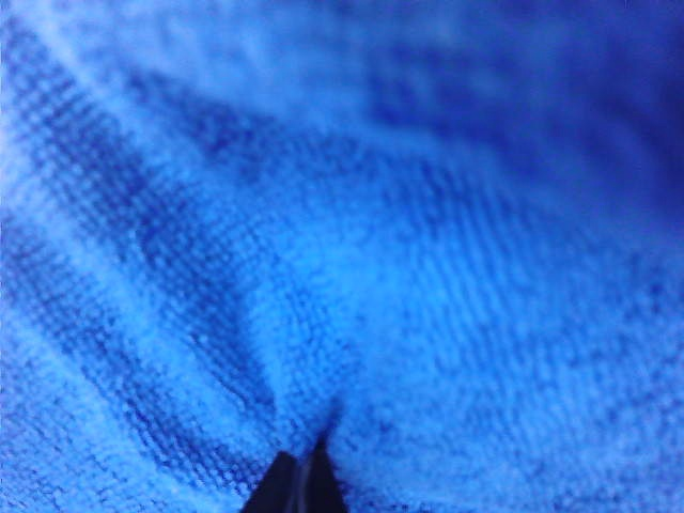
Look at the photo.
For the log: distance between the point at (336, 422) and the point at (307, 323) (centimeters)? around 2.2 cm
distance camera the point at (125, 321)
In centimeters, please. around 9.7 cm
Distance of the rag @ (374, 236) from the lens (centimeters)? around 8.8 cm
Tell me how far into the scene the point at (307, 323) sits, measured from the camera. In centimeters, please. around 9.5 cm
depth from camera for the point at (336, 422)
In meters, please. around 0.099 m
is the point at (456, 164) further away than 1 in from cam yes
